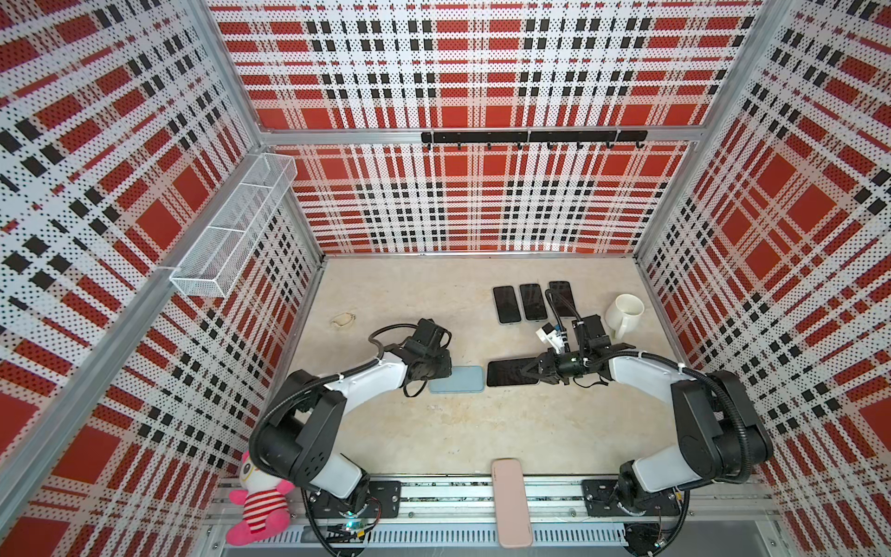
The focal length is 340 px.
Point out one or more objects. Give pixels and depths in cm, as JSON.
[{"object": "blue case", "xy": [508, 312], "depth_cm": 107.1}, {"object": "black phone", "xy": [534, 308], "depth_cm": 106.7}, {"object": "pink phone on rail", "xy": [513, 516], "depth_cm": 71.1}, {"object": "white wire basket", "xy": [214, 258], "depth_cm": 70.8}]
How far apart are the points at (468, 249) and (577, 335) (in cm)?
61.4
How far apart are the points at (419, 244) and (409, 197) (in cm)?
21.1
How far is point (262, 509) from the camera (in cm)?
68.6
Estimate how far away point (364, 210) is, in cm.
113.1
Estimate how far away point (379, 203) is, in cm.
111.3
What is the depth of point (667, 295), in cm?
112.8
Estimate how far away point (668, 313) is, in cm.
112.2
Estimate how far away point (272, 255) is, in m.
0.99
